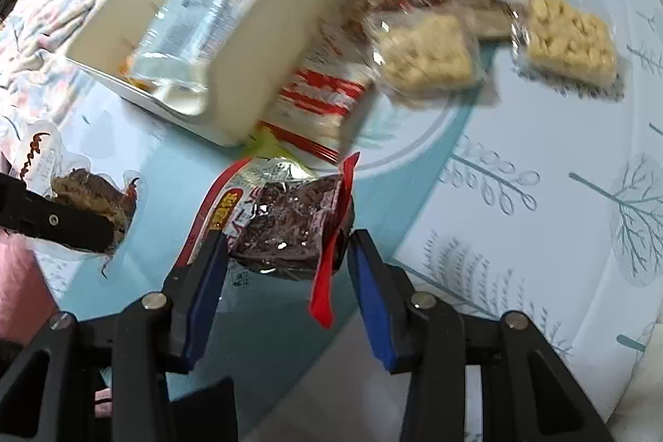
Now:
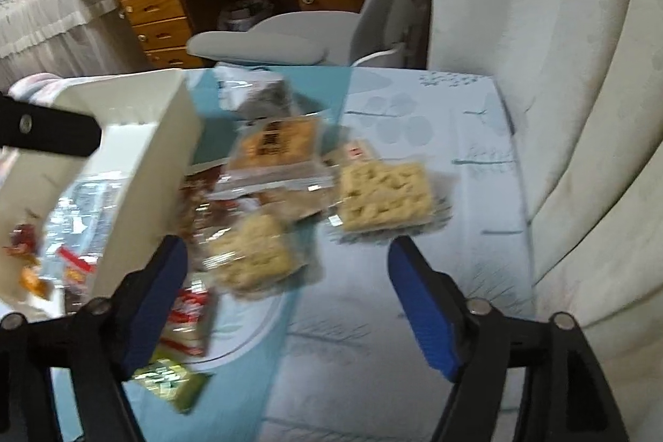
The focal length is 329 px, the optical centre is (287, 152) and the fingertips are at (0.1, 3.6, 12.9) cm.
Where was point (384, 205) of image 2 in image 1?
[572, 45]
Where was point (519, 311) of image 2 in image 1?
out of view
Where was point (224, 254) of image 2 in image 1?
[397, 41]
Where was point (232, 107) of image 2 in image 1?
out of view
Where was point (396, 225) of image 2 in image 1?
[578, 75]
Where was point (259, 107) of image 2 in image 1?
out of view
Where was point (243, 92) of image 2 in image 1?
out of view
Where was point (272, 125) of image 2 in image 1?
out of view
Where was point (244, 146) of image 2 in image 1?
out of view
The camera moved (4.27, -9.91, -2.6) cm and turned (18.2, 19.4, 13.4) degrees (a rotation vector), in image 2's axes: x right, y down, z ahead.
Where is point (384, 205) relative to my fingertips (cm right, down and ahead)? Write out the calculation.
Same point in image 1: (572, 45)
Lens distortion: too large to triangulate
Depth by eye ≈ 27.2 cm
Right of the camera ≈ 8.3 cm
Down from the camera ≈ 4.6 cm
From the fingertips = (right, down, depth) − fingertips = (8.3, 4.6, 27.2) − (0.1, 3.6, 12.9) = (8.2, 1.0, 14.3) cm
Between the fingers? no
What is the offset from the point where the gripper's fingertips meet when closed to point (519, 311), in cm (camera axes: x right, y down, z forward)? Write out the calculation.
Same point in image 1: out of view, so can't triangulate
Depth by eye ≈ 20.9 cm
Right of the camera ≈ 20.3 cm
Down from the camera ≈ 14.0 cm
From the fingertips = (right, down, depth) − fingertips = (20.3, 14.0, 20.9) − (0.1, 3.6, 12.9) = (20.2, 10.4, 8.0) cm
Between the fingers? no
